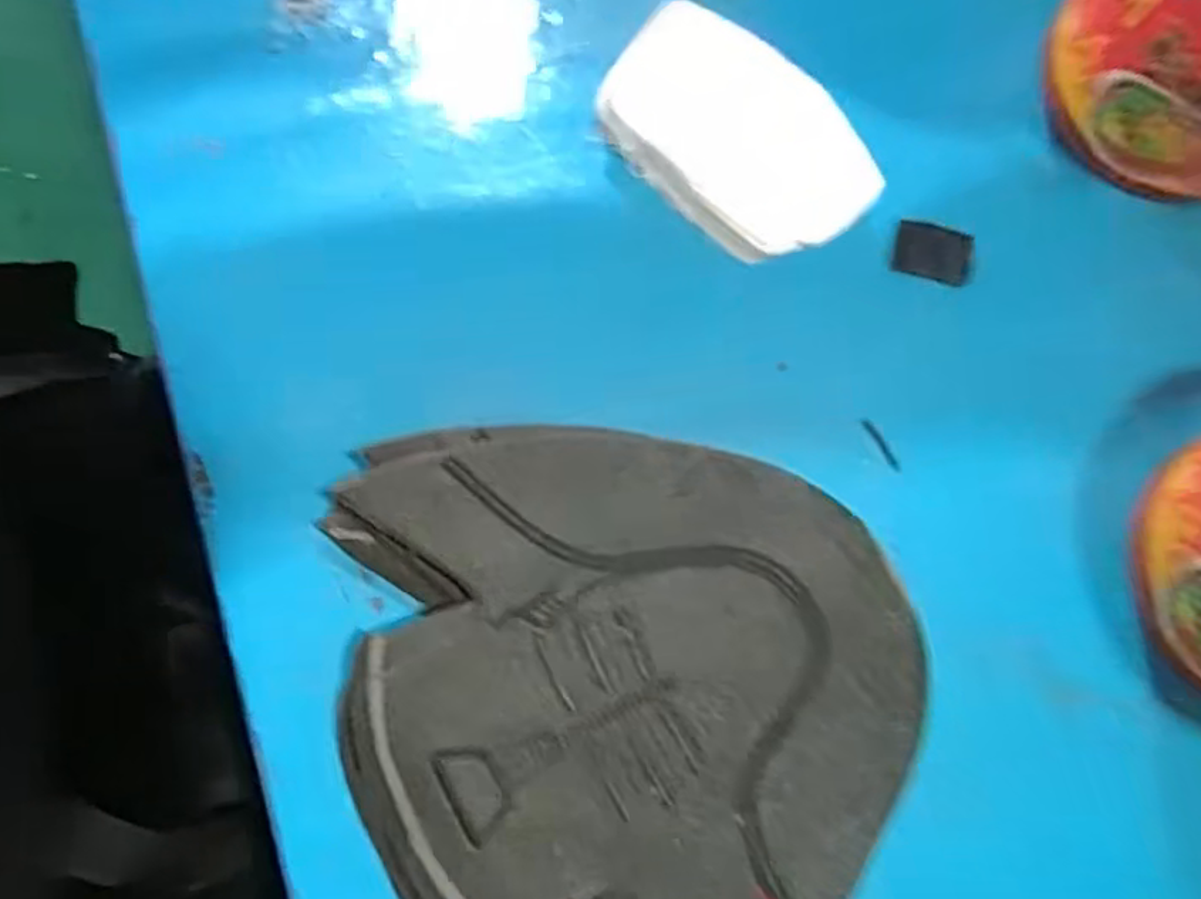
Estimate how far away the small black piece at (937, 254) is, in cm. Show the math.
Edges: (892, 242), (974, 264)
Physical size ≈ 3.1 cm
Size in the image = √((974 - 892)² + (264 - 242)²) = 85 px
Focal length ≈ 870 px
Distance = focal length × physical size / size in the image = 870 × 3.1 / 85 = 31.7 cm
